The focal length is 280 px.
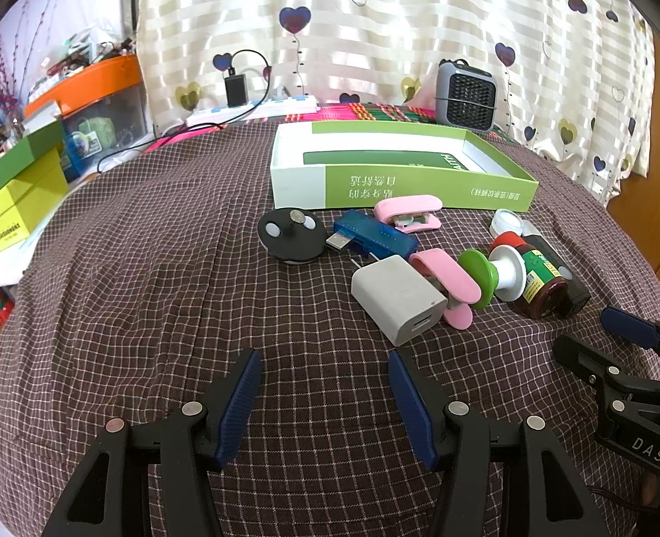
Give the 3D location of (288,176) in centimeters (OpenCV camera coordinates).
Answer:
(-2.8, -6.4, 18.3)

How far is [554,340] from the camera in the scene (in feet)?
0.400

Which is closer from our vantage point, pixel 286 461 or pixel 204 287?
pixel 286 461

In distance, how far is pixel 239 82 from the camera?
41.9cm

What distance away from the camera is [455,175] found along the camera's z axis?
0.192m

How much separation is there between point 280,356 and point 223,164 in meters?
0.242

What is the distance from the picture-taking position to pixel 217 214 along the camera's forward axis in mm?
203

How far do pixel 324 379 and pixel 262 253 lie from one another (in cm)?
9.1

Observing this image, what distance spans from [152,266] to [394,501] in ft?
0.636

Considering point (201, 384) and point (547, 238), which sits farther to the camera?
point (547, 238)

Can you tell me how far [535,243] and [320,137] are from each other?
0.819 ft

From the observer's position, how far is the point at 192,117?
0.436m

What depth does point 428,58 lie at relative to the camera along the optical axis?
1.470 feet

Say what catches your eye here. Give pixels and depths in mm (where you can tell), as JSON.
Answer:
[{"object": "small grey fan", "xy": [467, 95], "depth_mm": 368}, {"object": "blue USB stick", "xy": [377, 235], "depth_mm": 166}, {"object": "black round disc", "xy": [291, 235], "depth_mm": 164}, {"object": "power strip", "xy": [280, 108], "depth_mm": 453}, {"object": "white USB charger", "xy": [397, 305], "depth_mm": 122}, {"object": "orange-lidded bin", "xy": [96, 97]}]

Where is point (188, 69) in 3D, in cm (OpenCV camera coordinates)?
(-30.5, -44.4, 43.3)

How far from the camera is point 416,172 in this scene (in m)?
0.189

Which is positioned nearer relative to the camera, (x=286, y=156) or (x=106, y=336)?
(x=106, y=336)

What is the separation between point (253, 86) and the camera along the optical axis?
1.659 feet
